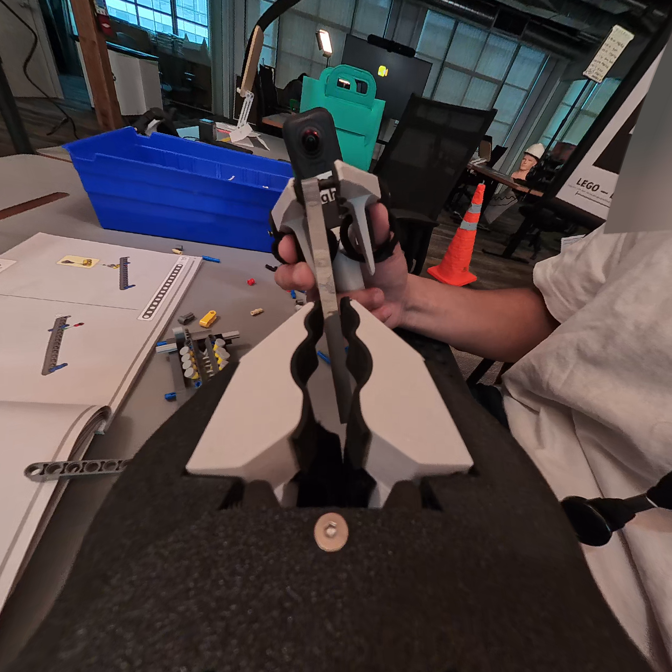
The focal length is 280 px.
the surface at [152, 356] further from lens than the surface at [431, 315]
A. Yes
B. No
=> B.
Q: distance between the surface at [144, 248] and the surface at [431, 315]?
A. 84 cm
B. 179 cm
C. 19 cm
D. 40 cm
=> D.
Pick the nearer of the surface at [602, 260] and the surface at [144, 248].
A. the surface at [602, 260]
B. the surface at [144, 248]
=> A.
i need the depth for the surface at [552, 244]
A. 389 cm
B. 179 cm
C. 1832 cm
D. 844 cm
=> A.
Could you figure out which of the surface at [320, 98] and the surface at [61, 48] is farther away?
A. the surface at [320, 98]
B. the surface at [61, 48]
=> B.
